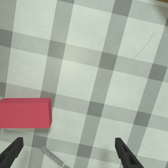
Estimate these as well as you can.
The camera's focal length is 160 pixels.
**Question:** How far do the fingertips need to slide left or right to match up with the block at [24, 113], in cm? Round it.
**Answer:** Left 5 centimetres

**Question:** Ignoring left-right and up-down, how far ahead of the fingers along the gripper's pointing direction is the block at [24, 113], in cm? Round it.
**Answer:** 2 centimetres

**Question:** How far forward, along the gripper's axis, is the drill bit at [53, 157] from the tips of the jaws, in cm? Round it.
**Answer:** 3 centimetres

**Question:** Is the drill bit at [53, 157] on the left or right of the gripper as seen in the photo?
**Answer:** Left

